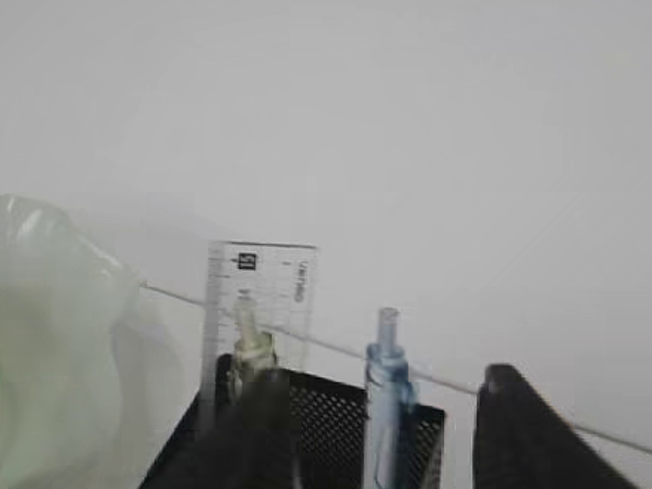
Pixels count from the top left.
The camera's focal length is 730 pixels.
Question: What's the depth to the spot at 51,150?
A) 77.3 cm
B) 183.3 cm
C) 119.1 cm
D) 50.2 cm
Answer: D)

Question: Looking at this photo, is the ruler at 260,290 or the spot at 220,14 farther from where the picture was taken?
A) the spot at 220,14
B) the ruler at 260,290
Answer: A)

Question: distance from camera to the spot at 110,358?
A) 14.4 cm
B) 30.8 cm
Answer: B)

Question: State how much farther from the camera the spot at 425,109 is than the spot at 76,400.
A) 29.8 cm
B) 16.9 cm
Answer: B)

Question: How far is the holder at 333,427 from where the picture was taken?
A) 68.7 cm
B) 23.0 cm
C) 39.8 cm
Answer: B)

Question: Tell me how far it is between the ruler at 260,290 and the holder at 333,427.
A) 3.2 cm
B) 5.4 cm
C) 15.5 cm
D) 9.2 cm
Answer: B)

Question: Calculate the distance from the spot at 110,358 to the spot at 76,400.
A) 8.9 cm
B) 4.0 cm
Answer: B)

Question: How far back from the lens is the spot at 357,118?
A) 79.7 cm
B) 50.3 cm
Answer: B)

